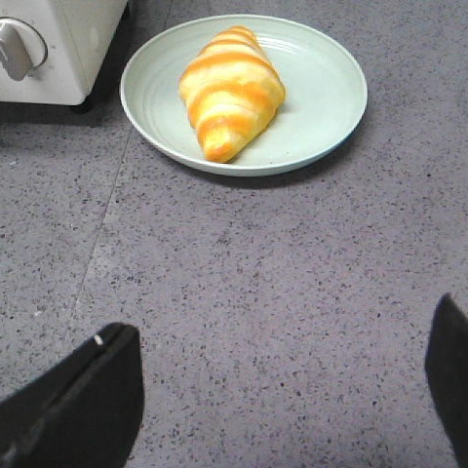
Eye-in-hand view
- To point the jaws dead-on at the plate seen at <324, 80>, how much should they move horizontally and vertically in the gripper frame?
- right 1.6 in / up 1.6 in
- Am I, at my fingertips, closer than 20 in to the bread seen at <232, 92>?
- yes
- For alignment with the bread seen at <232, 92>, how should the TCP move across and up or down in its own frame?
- left 1.3 in / up 1.4 in
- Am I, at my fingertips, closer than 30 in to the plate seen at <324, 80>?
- yes
